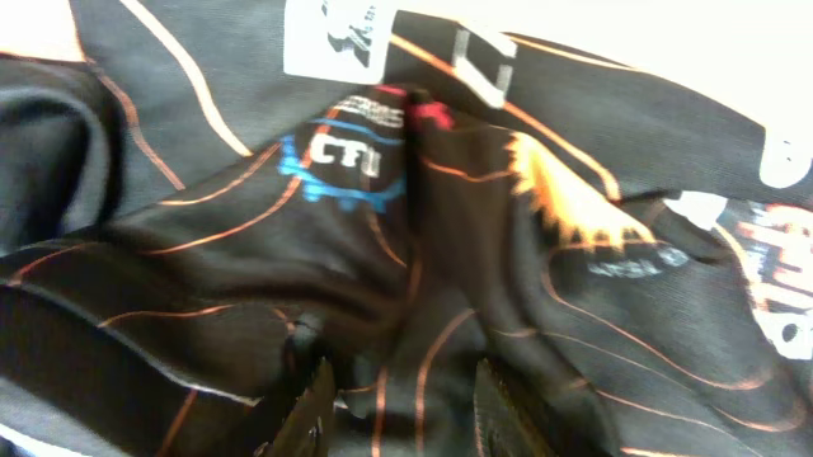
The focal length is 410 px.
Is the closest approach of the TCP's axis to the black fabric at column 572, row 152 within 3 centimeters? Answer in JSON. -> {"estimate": false}
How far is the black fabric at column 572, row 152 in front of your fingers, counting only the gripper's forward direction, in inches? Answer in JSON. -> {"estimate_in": 0.7}
